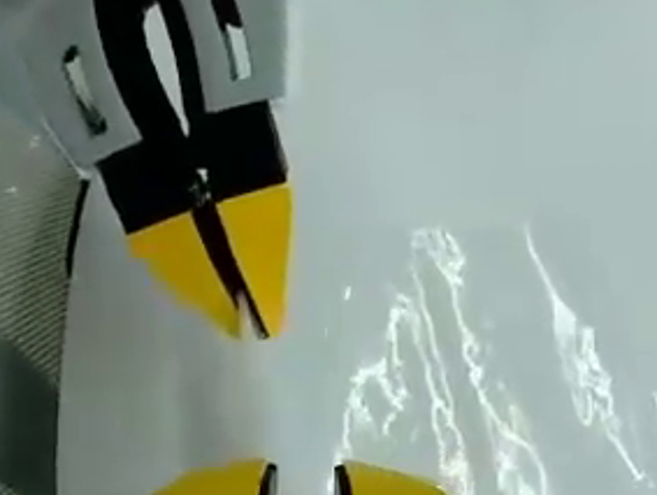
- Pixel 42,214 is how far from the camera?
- About 246 mm.
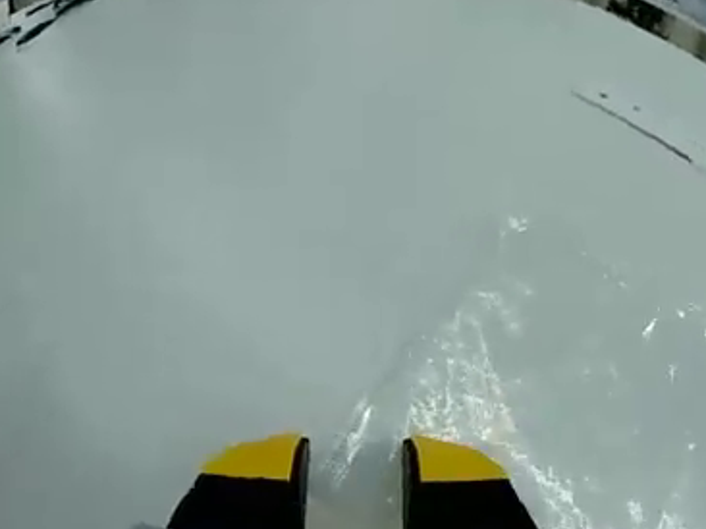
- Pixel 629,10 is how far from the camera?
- About 2778 mm.
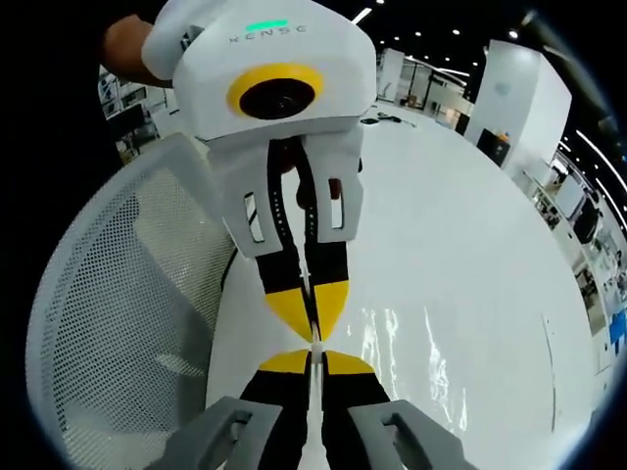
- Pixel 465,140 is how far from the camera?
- About 1008 mm.
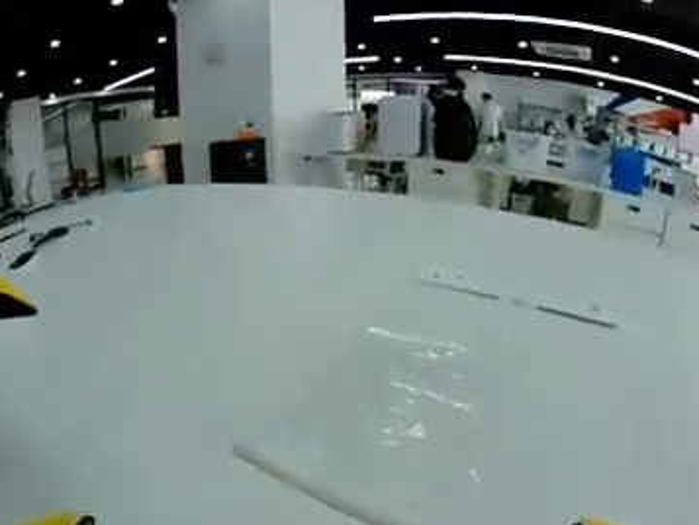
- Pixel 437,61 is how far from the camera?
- About 5508 mm.
